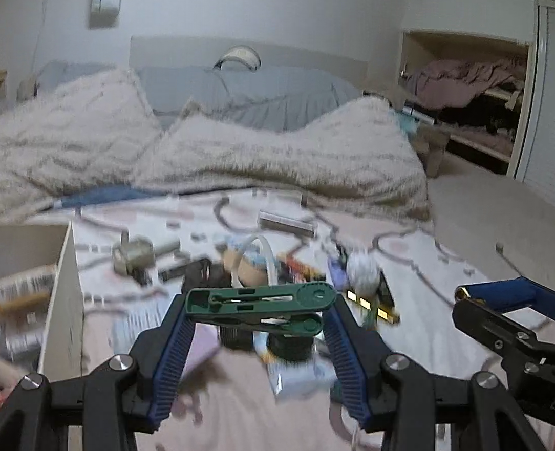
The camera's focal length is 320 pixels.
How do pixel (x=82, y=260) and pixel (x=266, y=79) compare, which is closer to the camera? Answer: Pixel (x=82, y=260).
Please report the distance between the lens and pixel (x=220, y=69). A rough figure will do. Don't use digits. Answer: Nine hundred ninety-three millimetres.
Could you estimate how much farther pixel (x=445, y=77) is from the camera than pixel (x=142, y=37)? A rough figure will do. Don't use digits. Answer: Two hundred sixty-four millimetres.
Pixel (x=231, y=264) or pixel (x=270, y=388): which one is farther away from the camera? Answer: Pixel (x=231, y=264).
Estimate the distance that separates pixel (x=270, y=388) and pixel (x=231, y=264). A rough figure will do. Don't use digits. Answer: One hundred seventy-nine millimetres.
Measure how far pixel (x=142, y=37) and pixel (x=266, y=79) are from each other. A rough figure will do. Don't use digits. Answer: Five hundred fifty-seven millimetres.
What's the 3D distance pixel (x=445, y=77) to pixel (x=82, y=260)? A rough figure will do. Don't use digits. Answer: One thousand six hundred thirty-two millimetres.
